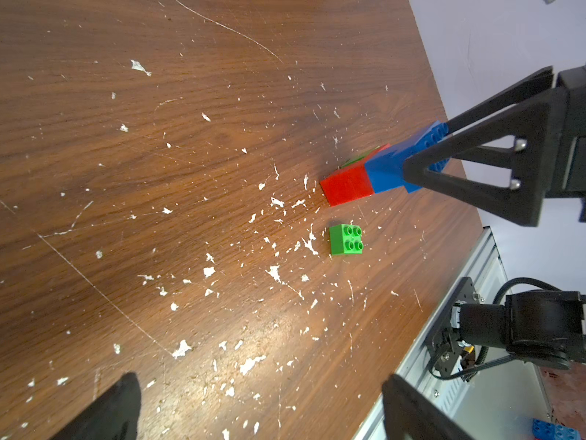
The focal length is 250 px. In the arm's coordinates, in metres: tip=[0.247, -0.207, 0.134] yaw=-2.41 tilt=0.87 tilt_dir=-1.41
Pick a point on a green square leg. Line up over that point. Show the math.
Green square leg: at (344, 234)
Going straight down, the gripper lands at: (177, 330)
Offset right in the image ≈ 0.177 m
Offset up in the image ≈ 0.087 m
Image right, in the arm's axes = (cos(yaw), sin(yaw)) = (cos(-2.41), sin(-2.41)) = (-0.744, -0.668)
Image up, in the arm's axes = (-sin(yaw), cos(yaw)) = (0.668, -0.744)
Move = offset right × image right + offset up × image up = 0.177 × (-0.744, -0.668) + 0.087 × (0.668, -0.744) = (-0.074, -0.183) m
Target = tip + move = (0.247, -0.207) + (-0.074, -0.183) = (0.173, -0.390) m
Distance to move = √((-0.074)² + (-0.183)²) = 0.197 m
Lined up before the move (within 0.02 m)? 0.197 ≥ 0.02, so no
